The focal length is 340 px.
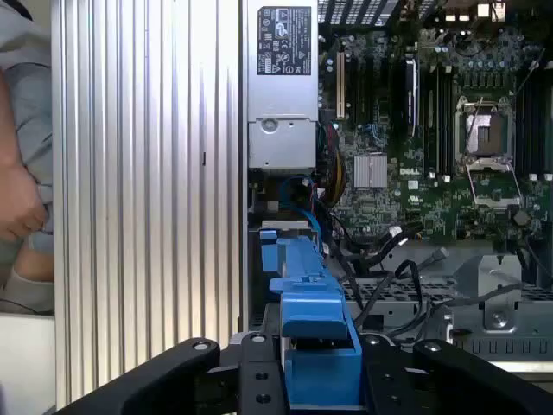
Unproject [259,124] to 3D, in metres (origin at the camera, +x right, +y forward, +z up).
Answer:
(-0.016, 0.316, 0.081)

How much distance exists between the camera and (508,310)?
383mm

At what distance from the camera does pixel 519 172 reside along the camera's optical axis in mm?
453

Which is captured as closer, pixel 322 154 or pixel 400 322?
pixel 400 322

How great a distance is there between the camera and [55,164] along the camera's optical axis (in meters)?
0.49

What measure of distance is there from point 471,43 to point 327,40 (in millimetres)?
192

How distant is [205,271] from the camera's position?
490 mm

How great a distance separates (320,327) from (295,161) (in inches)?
8.96

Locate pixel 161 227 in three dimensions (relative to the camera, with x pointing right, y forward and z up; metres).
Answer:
(-0.166, 0.487, -0.023)

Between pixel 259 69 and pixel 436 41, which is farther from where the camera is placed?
pixel 436 41

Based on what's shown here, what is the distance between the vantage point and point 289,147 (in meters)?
0.32

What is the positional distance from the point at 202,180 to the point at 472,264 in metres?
0.36

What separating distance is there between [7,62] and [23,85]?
0.05 meters

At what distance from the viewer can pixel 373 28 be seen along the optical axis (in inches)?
17.72

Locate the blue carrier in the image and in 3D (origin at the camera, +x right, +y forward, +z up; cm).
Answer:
[310, 332], at (1.0, 10.5, -3.7)

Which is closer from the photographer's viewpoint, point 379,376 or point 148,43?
point 379,376

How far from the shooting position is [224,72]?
18.90 inches

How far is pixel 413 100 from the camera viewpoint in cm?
38.7
